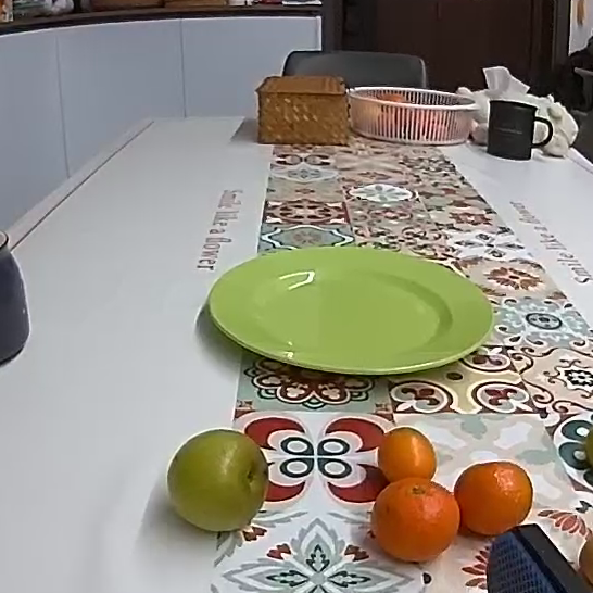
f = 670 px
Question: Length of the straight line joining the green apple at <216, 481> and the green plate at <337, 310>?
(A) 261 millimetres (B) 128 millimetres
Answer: (A) 261 millimetres

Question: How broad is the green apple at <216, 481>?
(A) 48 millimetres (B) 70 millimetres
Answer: (A) 48 millimetres

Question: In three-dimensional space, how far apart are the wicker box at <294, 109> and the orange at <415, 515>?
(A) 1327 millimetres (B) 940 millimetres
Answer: (B) 940 millimetres

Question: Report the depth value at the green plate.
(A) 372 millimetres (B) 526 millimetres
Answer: (B) 526 millimetres

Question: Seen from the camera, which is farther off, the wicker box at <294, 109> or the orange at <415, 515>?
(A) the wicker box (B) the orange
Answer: (A) the wicker box

